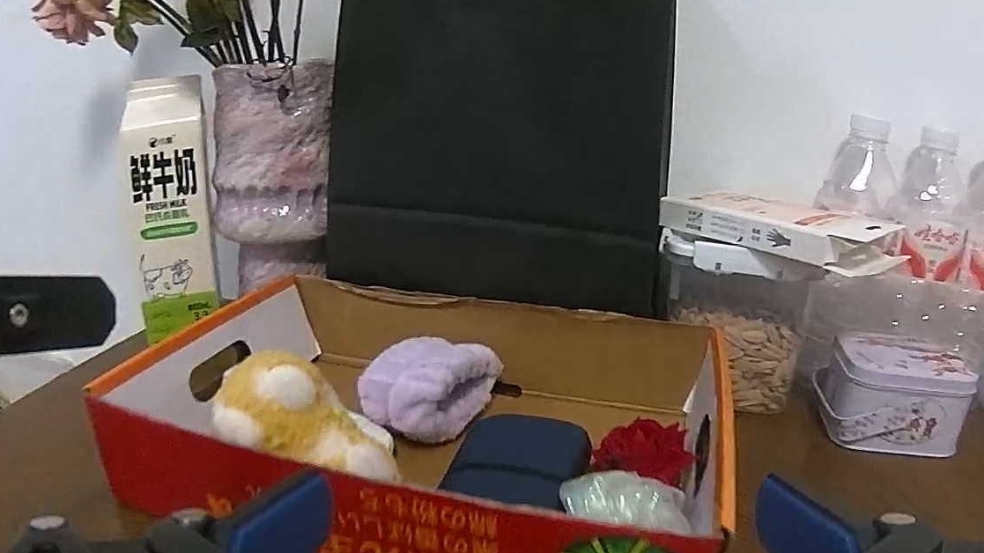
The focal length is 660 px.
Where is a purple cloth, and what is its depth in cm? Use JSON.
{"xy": [424, 388], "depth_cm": 37.4}
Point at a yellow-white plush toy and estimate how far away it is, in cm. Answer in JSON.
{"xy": [272, 404], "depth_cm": 26.6}
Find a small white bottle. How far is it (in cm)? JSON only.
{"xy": [928, 190], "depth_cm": 45.3}
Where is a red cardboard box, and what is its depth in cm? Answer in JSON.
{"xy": [600, 372], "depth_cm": 45.3}
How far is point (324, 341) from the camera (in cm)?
49.6
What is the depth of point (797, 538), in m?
0.11
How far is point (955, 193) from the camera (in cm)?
44.7
